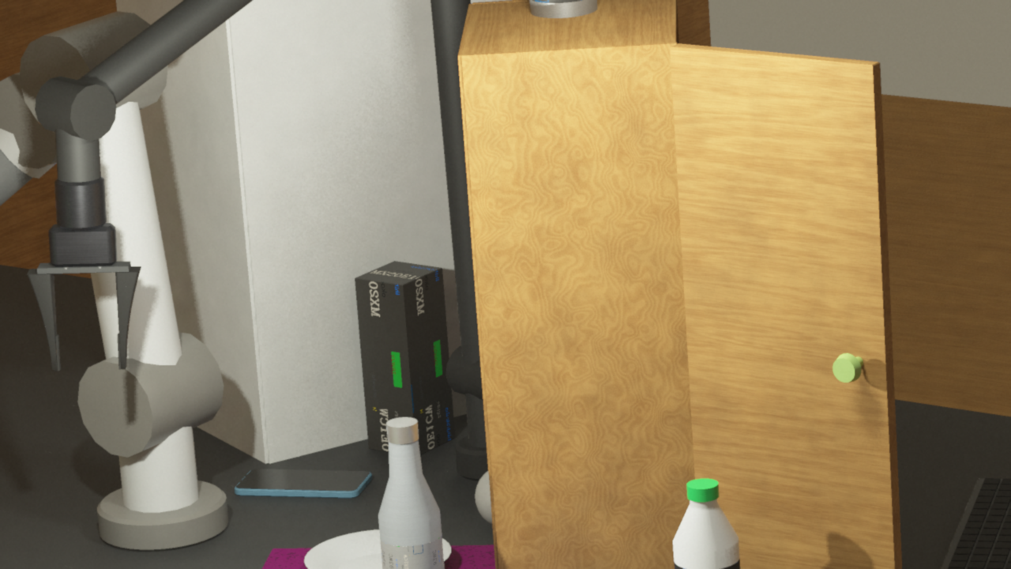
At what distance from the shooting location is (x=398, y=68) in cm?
457.6

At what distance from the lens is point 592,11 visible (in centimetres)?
405.2

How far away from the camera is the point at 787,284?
3888 millimetres

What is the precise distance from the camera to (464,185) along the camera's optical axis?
440.6cm

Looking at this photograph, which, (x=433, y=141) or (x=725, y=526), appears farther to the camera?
(x=433, y=141)

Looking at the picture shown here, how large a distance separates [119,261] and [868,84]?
0.91 meters

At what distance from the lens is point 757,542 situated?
3992mm

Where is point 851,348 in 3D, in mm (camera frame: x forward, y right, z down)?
(3866, 324, 60)

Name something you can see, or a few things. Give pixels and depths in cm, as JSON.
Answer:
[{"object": "phone", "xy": [303, 483], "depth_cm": 450.2}, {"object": "box", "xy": [404, 352], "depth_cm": 455.2}]

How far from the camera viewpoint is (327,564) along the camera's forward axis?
424.4 cm

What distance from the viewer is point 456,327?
15.381ft

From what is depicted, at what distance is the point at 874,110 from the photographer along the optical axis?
377.9 centimetres

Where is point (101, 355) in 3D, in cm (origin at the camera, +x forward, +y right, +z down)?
(503.6, -49.4, 8.6)

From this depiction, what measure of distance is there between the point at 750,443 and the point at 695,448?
6.5 cm

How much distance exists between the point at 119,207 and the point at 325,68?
357 millimetres

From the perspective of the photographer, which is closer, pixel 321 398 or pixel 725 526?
pixel 725 526

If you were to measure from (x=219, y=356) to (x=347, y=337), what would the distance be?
15.2 centimetres

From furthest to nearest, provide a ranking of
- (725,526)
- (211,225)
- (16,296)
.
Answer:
(16,296)
(211,225)
(725,526)
